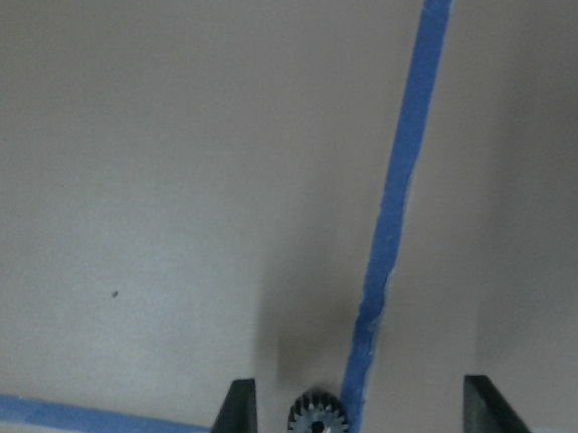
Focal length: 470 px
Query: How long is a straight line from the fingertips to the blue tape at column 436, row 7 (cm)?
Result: 13.9 cm
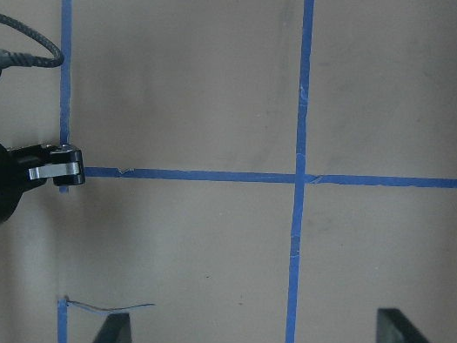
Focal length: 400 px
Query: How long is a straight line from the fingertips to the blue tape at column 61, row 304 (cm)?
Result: 34.2 cm
